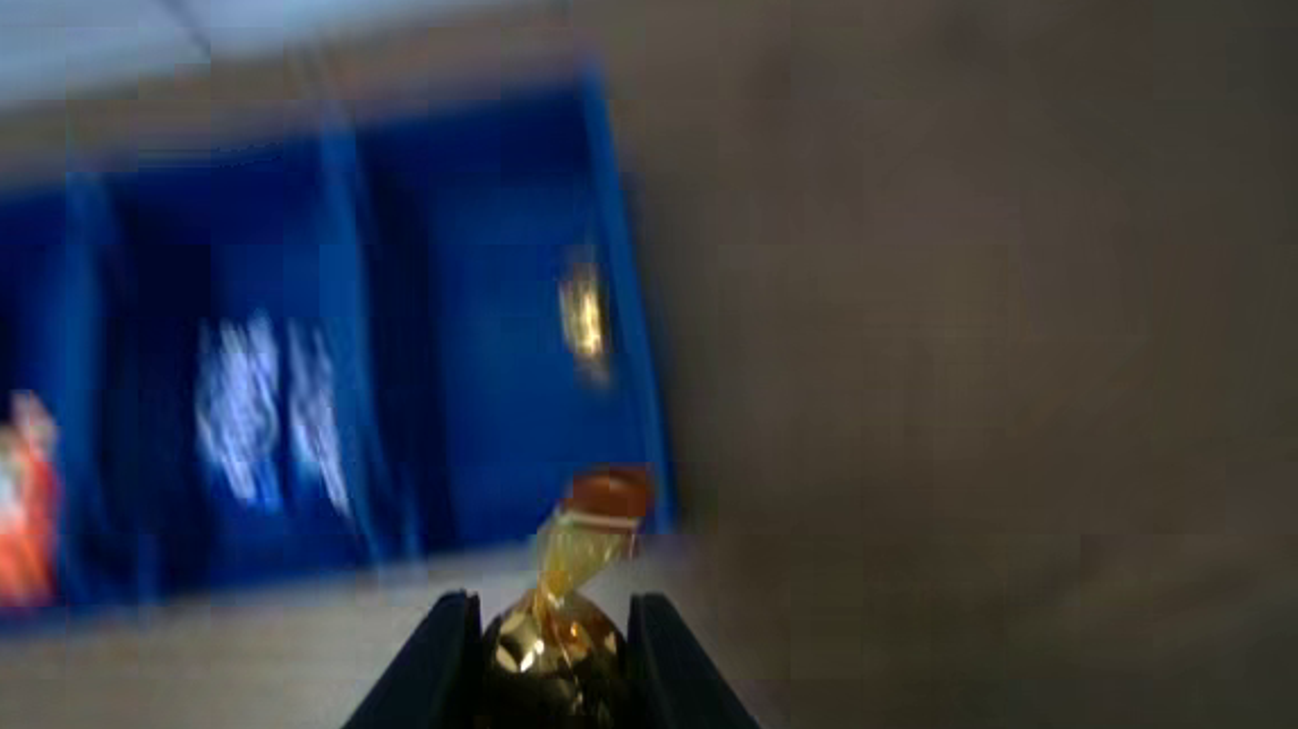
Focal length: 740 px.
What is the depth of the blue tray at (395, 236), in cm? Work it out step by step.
Real size ≈ 16.2 cm
Edges: (203, 160), (264, 581)
Apparent size = √((264 − 203)² + (581 − 160)²) = 425 px
Depth = focal length × real size ÷ apparent size = 740 × 16.2 ÷ 425 = 28.2 cm
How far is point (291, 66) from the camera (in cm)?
38.5
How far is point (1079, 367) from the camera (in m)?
0.30
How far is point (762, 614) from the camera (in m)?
0.28
